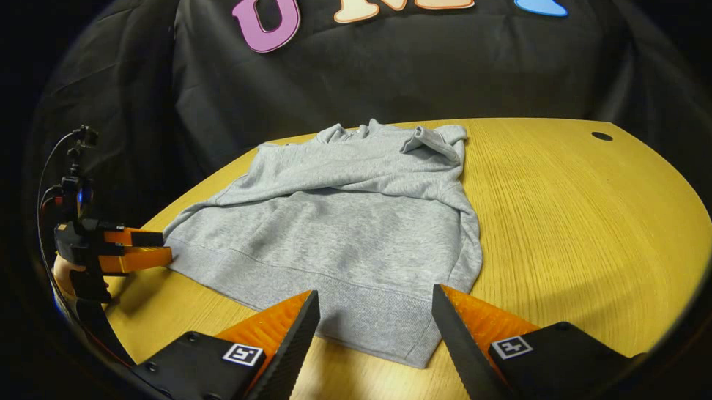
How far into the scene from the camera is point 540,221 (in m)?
0.18

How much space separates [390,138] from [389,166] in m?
0.16

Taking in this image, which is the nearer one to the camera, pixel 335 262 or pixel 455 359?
pixel 455 359

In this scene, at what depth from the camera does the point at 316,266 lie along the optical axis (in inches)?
7.77

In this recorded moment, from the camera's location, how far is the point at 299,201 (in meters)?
0.30

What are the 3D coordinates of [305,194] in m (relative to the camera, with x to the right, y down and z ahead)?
(-0.071, -0.008, 0.327)

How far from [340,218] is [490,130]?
1.288ft

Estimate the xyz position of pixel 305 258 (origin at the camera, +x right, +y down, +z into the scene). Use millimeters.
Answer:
(-47, 62, 208)

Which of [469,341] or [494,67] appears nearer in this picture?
[469,341]

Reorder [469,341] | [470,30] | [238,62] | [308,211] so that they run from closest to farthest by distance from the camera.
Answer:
[469,341] < [308,211] < [470,30] < [238,62]

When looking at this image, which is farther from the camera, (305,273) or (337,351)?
(305,273)

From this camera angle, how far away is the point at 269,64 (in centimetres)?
59.5

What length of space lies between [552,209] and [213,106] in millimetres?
1080

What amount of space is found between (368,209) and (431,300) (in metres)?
0.15

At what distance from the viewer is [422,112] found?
584mm

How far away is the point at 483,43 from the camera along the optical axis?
1.291 feet

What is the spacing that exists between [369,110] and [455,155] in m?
0.42

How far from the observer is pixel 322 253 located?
210 millimetres

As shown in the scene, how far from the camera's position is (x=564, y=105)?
407 mm

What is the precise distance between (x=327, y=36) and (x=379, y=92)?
0.24 m

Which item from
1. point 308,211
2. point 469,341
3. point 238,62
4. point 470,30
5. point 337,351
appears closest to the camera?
point 469,341

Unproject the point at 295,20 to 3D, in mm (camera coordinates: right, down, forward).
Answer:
(-190, -579, 464)

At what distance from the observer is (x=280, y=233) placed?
248 millimetres
